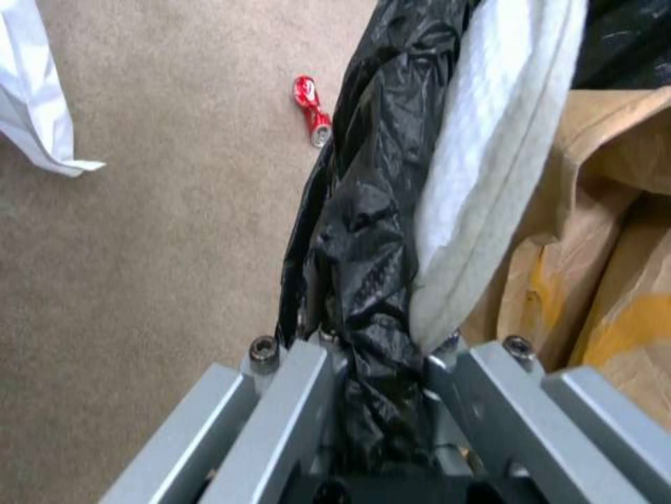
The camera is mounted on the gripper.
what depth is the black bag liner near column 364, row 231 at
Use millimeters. 94 mm
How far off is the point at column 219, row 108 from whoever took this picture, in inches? 28.1 in
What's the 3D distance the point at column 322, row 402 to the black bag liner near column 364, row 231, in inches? 1.4 in
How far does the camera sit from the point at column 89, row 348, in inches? 17.1 in
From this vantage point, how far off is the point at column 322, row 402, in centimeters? 8.4 cm
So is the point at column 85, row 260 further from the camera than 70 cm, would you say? No
